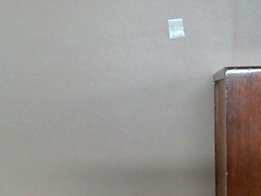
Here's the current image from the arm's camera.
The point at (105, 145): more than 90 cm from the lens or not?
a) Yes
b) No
b)
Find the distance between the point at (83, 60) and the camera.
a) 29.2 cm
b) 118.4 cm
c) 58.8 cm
c)
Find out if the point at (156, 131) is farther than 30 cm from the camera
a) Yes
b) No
a)
